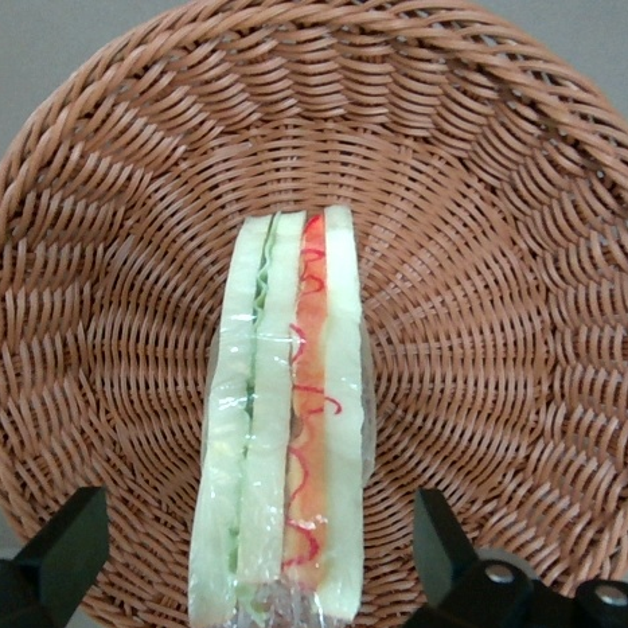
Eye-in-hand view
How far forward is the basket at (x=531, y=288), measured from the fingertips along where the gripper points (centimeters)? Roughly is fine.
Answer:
About 8 cm.
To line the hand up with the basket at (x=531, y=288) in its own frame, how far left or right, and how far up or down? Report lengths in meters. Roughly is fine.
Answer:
Move the gripper 0.12 m right and 0.06 m up.
